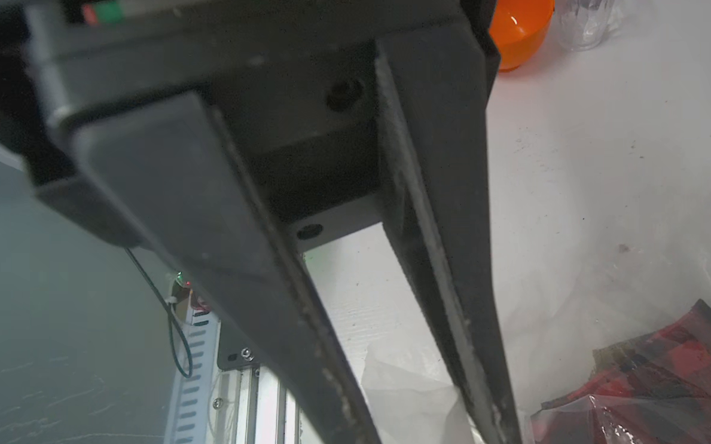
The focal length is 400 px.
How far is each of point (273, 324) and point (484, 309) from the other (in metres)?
0.041

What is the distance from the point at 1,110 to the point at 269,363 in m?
0.056

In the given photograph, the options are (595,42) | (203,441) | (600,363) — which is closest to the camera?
(600,363)

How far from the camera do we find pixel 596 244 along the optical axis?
0.359 metres

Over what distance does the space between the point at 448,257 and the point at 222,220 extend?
4.1 cm

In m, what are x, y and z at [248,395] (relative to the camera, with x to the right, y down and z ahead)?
(-0.099, 0.157, 0.392)

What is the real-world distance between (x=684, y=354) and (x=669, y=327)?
24 mm

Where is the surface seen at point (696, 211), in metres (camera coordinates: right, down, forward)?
(0.333, -0.012, 0.344)

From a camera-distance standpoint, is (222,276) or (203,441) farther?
(203,441)

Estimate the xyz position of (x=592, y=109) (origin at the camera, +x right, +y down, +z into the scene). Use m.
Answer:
(0.273, -0.120, 0.438)

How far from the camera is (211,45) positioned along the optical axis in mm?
71

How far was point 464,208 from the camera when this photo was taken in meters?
0.075

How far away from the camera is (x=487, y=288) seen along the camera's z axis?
0.258 ft

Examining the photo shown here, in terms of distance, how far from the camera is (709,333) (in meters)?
0.287

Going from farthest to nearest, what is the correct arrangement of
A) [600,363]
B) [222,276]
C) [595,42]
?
[595,42], [600,363], [222,276]

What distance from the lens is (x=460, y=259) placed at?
77 mm

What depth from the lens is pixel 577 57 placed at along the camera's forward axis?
1.580 ft

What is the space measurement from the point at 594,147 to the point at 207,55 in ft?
1.469

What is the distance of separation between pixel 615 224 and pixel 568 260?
0.197 feet

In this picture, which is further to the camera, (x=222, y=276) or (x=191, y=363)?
(x=191, y=363)

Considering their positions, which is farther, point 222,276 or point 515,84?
point 515,84

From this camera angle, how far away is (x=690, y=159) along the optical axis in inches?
14.68

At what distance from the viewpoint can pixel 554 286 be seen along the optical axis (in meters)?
0.351
